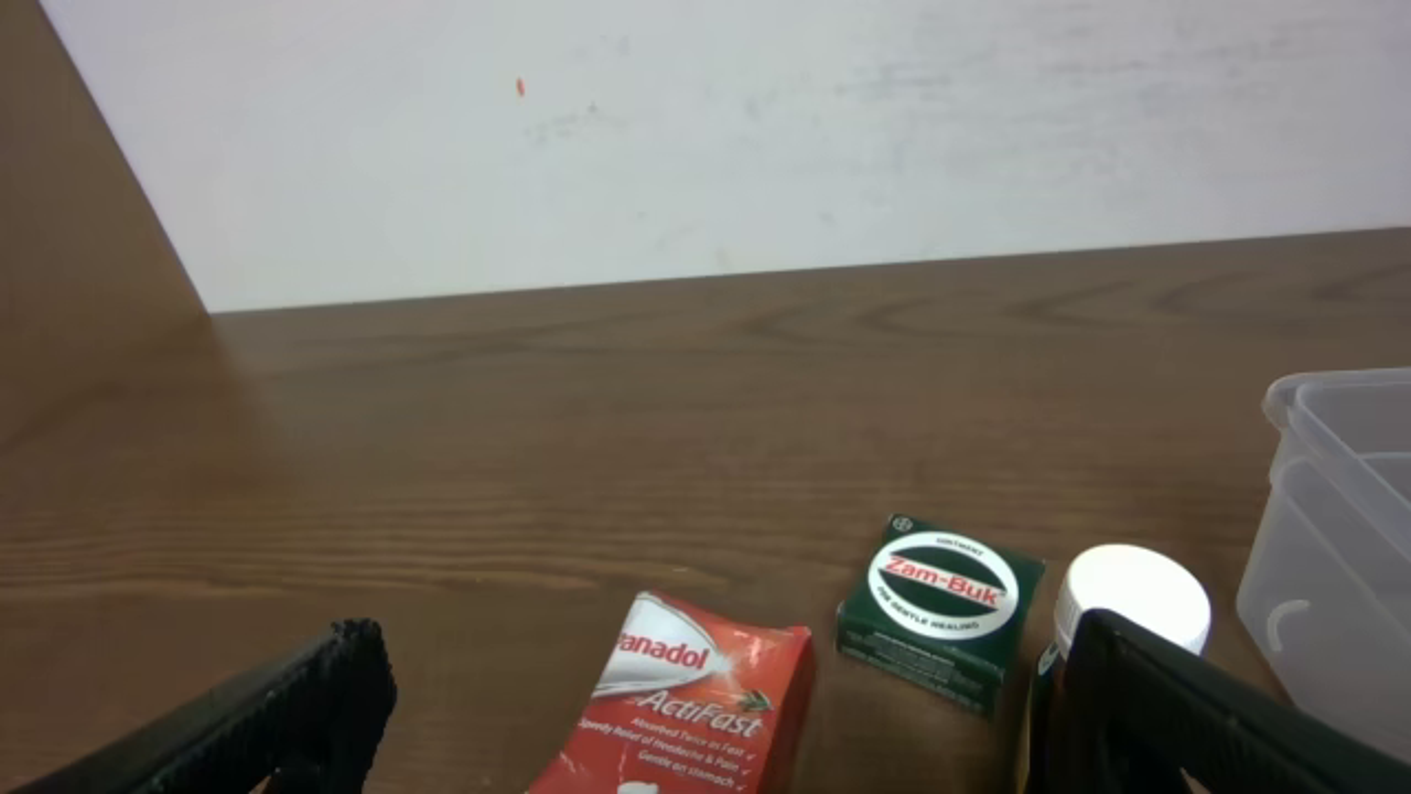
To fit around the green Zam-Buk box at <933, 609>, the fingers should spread 2.3 inches.
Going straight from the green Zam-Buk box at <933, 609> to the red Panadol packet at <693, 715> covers 3.9 inches.
